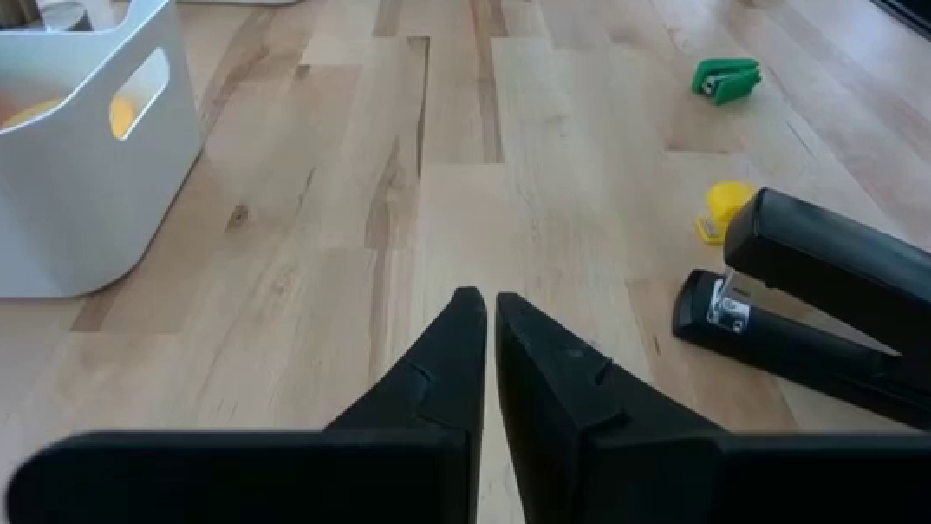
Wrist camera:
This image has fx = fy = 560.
Quick sanity check: is the stapler near (893, 290) closer than 0.07 m to the end effector tips? Answer in JSON.
Answer:
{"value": false}
How far is the white bin near (23, 209) from the end effector fingertips, in meters? Round it. Answer in JSON.
Answer:
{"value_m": 0.17}
